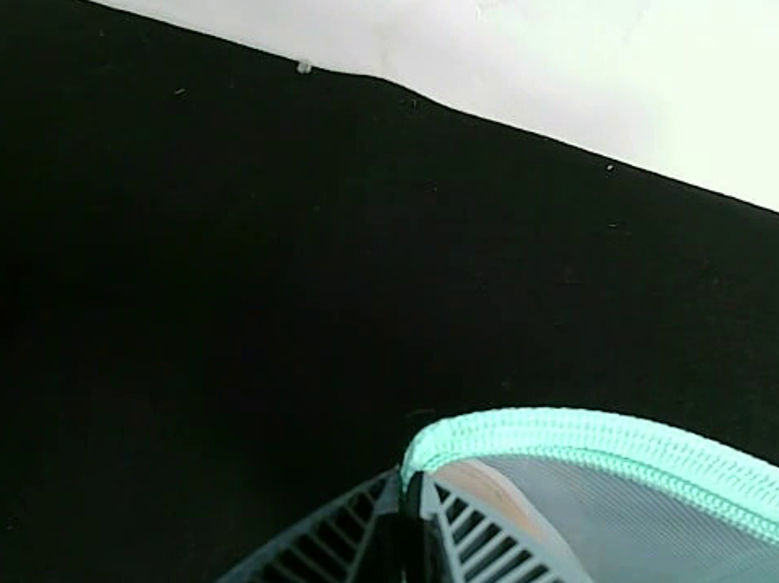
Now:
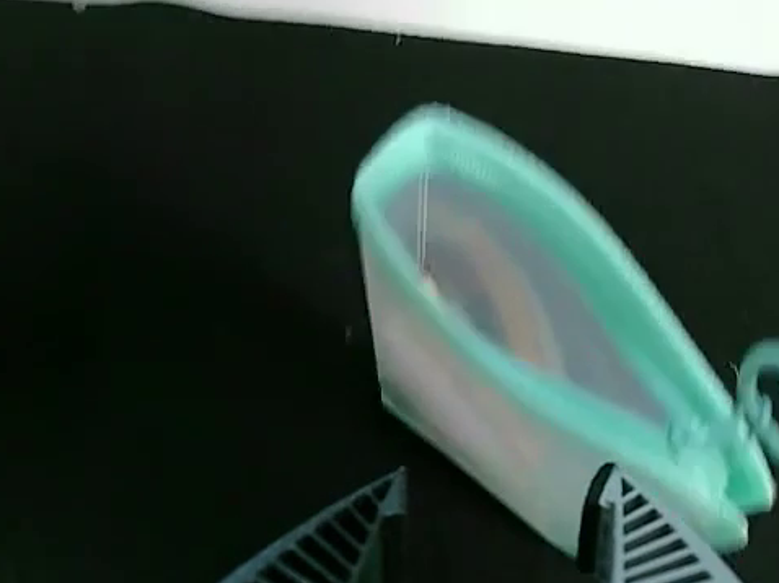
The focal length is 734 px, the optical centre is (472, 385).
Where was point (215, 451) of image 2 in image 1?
[265, 450]
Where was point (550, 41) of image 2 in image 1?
out of view
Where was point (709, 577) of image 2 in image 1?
on the gripper
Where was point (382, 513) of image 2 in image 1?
on the gripper
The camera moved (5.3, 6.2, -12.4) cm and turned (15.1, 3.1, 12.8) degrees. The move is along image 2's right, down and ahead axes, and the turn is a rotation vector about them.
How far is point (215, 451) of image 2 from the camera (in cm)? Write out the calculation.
Same point in image 1: (265, 450)
Lens distortion: small
Without the rotation = (265, 450) rotated by (-15.1, -3.1, -12.8) degrees = (249, 710)
Disparity in y = 710 - 451 = 259 px
Pixels from centre = 710 - 385 = 325 px
Depth = (focal length * move down - pixels from centre * move ahead) / disparity = (734 * 6.2 - 325 * (-12.4)) / 259 = (4550.8 - (-4030)) / 259 = 8580.8 / 259 = 33.1 cm
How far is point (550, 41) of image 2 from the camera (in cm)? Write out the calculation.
Same point in image 1: out of view, so can't triangulate
Depth ~ 42.5 cm
